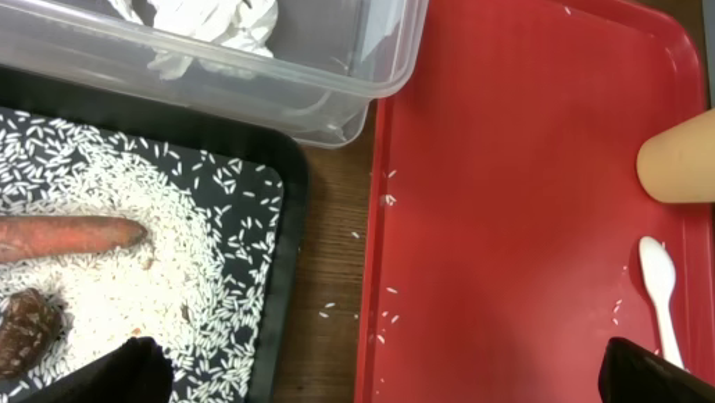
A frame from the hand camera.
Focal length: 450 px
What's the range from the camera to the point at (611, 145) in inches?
14.0
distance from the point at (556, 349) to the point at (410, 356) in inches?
4.5
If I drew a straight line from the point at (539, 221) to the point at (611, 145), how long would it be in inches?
3.9
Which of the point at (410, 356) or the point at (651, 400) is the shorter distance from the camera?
point at (651, 400)
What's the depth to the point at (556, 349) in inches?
12.4
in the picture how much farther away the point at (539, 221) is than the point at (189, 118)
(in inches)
3.4
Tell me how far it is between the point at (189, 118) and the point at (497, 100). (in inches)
8.5
